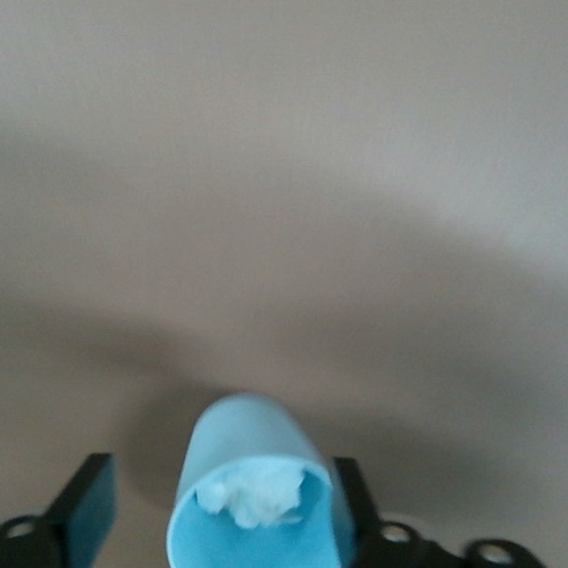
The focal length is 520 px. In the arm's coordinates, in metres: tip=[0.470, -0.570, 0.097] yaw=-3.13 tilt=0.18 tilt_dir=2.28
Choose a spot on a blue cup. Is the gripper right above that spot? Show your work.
Blue cup: at (244, 436)
Spot straight below the gripper: (210, 378)
Gap right in the picture ≈ 0.012 m
Gap up in the picture ≈ -0.007 m
Picture right, in the arm's axes = (cos(yaw), sin(yaw)) = (cos(-3.13), sin(-3.13)) = (-1.000, -0.012)
Picture up, in the arm's axes = (-sin(yaw), cos(yaw)) = (0.012, -1.000)
Move = gap right * picture right + gap up * picture up = 0.012 * (-1.000, -0.012) + (-0.007) * (0.012, -1.000) = (-0.012, 0.007) m
Target = tip + move = (0.470, -0.570) + (-0.012, 0.007) = (0.458, -0.563) m
Distance to move = sqrt((-0.012)^2 + 0.007^2) = 0.014 m
Lined up (within 0.02 m)? 0.014 < 0.02, so yes
